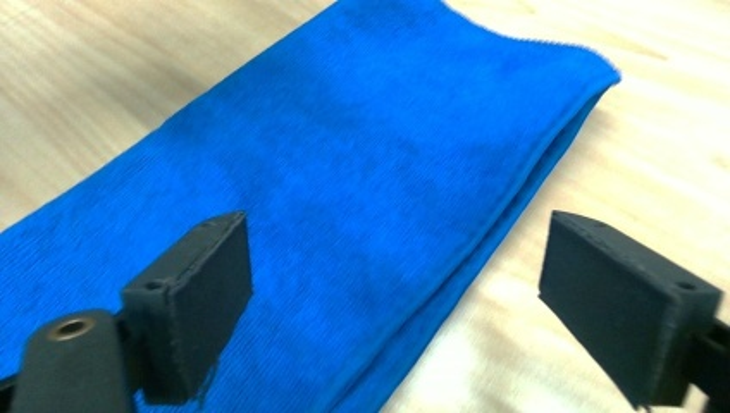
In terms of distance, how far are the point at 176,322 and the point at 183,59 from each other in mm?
197

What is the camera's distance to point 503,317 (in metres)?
0.13

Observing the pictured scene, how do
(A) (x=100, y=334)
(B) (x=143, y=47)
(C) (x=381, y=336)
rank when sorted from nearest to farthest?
1. (A) (x=100, y=334)
2. (C) (x=381, y=336)
3. (B) (x=143, y=47)

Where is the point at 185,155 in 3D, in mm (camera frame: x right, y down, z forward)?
(-82, -23, 172)

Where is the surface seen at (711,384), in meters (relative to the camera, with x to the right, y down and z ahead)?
(0.056, 0.029, 0.060)

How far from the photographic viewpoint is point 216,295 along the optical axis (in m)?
0.08

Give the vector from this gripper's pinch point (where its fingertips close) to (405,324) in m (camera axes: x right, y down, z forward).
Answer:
(0.005, 0.034, 0.016)

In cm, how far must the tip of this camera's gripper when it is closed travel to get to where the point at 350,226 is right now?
3.8

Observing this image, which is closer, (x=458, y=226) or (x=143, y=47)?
(x=458, y=226)

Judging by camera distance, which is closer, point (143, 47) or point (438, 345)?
point (438, 345)

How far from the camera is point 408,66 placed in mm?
187

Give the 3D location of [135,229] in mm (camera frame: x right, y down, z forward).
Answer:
(-95, 10, 154)

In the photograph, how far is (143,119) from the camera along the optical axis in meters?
0.19

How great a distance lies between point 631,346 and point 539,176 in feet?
0.30

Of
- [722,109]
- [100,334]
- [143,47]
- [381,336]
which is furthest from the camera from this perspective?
[143,47]

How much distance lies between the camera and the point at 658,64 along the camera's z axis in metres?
0.19

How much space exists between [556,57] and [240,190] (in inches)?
5.96

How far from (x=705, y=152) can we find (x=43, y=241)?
0.915 feet

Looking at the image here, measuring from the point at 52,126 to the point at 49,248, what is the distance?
81 millimetres

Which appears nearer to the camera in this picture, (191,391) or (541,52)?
(191,391)

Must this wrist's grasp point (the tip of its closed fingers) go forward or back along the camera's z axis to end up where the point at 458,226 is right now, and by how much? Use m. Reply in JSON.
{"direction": "forward", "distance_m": 0.028}

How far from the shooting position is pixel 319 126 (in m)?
0.17

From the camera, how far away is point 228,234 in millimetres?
83

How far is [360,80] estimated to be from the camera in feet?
0.61

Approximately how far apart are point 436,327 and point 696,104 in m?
0.16

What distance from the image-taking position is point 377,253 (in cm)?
14.1

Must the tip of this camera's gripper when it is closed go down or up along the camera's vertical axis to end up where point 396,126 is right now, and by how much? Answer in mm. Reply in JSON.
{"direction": "up", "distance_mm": 43}
